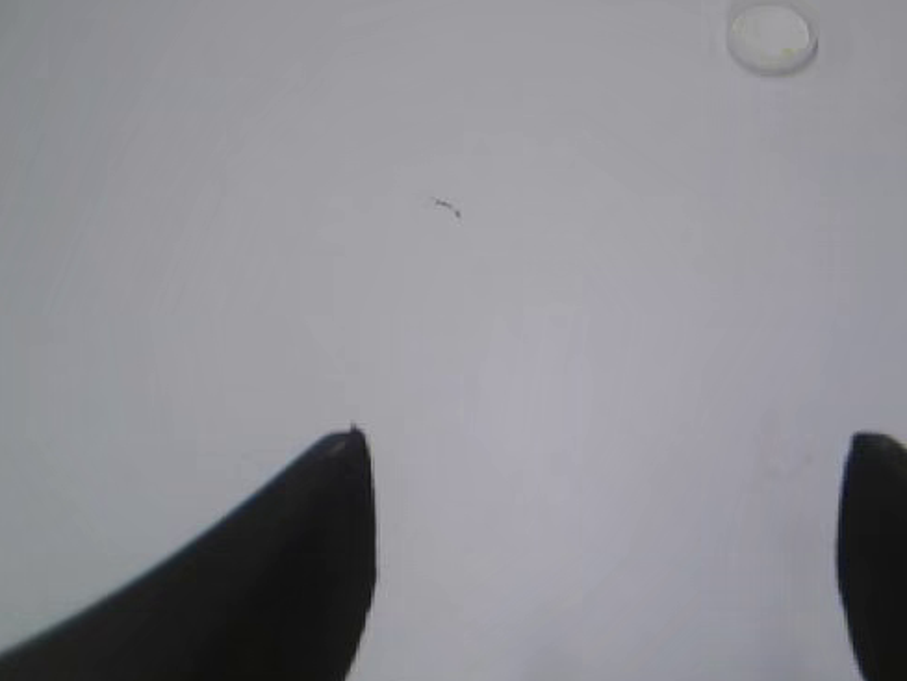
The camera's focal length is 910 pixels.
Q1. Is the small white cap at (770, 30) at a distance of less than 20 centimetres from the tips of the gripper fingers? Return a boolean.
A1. False

